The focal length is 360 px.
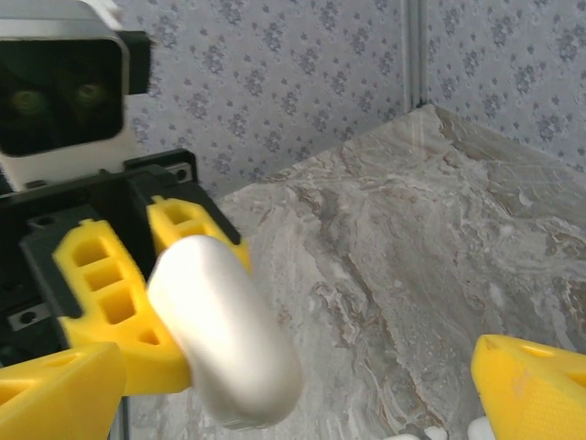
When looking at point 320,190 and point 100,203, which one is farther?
point 320,190

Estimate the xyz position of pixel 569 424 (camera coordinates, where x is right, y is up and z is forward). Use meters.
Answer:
(0.049, -0.037, 0.063)

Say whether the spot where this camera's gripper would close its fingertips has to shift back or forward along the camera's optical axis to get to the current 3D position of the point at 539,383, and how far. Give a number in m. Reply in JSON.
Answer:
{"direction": "back", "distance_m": 0.024}

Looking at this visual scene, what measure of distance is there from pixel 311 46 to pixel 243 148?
0.239 m

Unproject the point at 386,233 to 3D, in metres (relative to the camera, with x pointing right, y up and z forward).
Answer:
(0.137, -0.020, 0.533)

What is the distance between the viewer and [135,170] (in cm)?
14.9

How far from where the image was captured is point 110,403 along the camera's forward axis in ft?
0.289

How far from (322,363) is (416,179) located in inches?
13.80

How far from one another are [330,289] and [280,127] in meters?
0.397

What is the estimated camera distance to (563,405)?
0.065 meters

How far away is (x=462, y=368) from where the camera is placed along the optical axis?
369mm

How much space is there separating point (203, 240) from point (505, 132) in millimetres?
708

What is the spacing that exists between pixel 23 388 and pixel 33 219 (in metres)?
0.072

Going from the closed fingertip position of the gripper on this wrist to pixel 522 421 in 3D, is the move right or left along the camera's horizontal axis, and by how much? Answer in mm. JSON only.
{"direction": "right", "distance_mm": 48}

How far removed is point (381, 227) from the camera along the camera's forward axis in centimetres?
54.4

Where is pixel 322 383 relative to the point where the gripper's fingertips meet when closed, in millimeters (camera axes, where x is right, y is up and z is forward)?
(30, -145, 300)

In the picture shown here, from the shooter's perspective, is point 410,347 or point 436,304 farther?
point 436,304

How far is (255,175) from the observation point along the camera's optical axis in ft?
2.577

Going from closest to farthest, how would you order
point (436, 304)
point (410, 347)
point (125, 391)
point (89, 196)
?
point (125, 391)
point (89, 196)
point (410, 347)
point (436, 304)

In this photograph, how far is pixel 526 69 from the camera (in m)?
0.563

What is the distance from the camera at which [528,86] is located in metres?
0.571

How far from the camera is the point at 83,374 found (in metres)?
0.078

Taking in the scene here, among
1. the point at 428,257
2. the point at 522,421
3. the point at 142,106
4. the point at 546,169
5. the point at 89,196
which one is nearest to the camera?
the point at 522,421

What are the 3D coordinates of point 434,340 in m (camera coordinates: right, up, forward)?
(0.156, -0.135, 0.398)

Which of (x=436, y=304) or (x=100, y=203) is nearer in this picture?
(x=100, y=203)

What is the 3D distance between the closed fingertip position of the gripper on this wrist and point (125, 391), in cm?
4.9

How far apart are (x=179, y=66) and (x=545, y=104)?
1.969 ft
